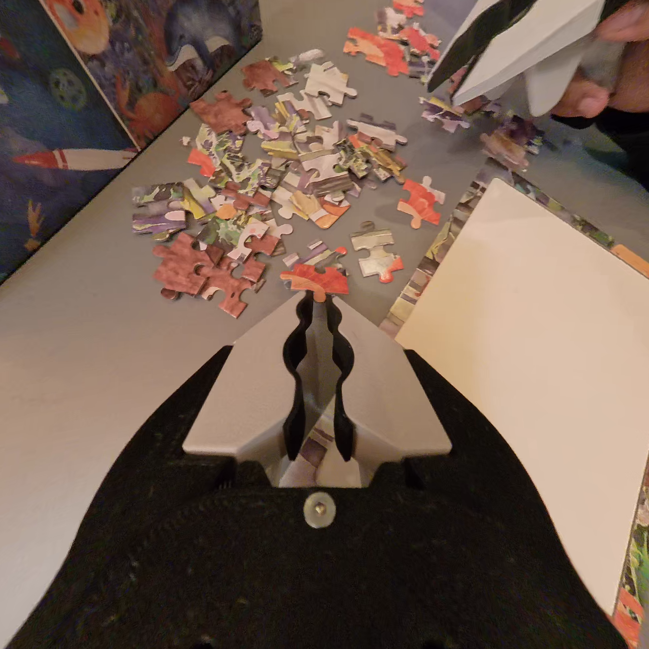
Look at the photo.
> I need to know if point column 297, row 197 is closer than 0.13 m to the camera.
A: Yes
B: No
B: No
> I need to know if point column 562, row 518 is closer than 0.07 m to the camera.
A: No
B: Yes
A: No
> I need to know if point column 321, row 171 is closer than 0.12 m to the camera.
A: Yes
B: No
B: No
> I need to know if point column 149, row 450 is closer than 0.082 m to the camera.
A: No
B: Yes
B: Yes
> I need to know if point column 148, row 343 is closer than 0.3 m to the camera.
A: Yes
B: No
A: Yes
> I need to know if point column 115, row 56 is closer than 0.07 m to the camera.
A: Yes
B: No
B: No
